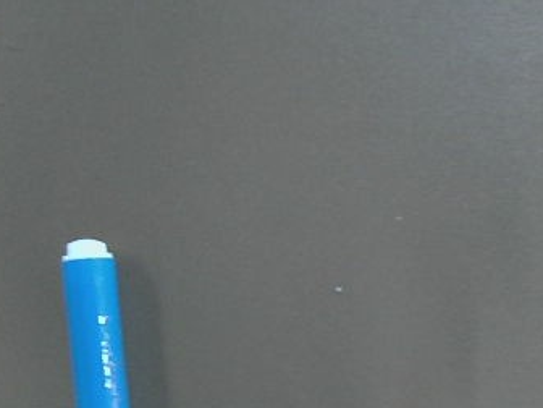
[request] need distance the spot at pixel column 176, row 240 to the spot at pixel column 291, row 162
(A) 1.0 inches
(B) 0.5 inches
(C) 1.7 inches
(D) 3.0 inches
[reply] C
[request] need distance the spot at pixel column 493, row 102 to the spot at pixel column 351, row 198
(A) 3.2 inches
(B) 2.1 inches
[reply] B
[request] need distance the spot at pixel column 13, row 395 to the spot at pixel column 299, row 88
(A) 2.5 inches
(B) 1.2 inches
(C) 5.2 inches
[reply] C
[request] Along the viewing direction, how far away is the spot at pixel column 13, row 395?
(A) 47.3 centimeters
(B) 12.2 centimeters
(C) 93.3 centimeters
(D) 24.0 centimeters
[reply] D
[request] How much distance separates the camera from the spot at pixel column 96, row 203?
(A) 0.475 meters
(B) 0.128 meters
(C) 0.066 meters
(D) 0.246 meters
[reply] D
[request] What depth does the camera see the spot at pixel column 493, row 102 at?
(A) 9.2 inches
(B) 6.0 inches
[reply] A
